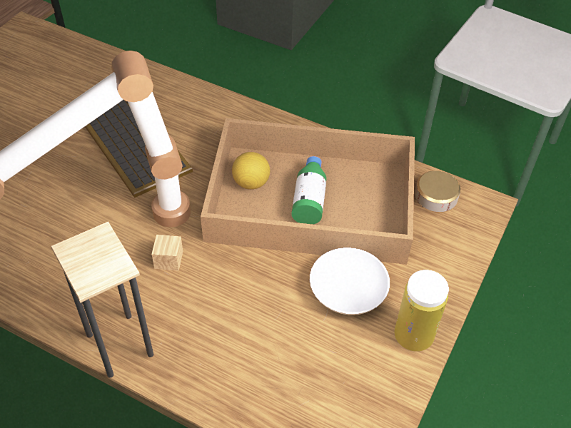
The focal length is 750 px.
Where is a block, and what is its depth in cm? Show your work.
Location: (167, 252)
Edges: (166, 268), (168, 235)
Apparent size = √((168 - 166)² + (268 - 235)²) = 33 px
Physical size ≈ 6.1 cm
Depth = focal length × physical size / apparent size = 750 × 6.1 / 33 = 138.6 cm
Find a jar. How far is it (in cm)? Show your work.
Location: (421, 310)
Edges: (401, 304), (441, 317)
Apparent size = √((441 - 401)² + (317 - 304)²) = 42 px
Physical size ≈ 6.7 cm
Depth = focal length × physical size / apparent size = 750 × 6.7 / 42 = 119.6 cm
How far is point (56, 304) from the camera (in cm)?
130.7
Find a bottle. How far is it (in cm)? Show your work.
Location: (309, 192)
Edges: (296, 188), (324, 191)
Apparent size = √((324 - 296)² + (191 - 188)²) = 28 px
Physical size ≈ 5.4 cm
Depth = focal length × physical size / apparent size = 750 × 5.4 / 28 = 144.6 cm
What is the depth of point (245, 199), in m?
1.47
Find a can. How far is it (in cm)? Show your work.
Location: (437, 191)
Edges: (416, 186), (458, 196)
Apparent size = √((458 - 416)² + (196 - 186)²) = 43 px
Physical size ≈ 8.3 cm
Depth = focal length × physical size / apparent size = 750 × 8.3 / 43 = 144.8 cm
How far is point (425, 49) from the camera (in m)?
3.23
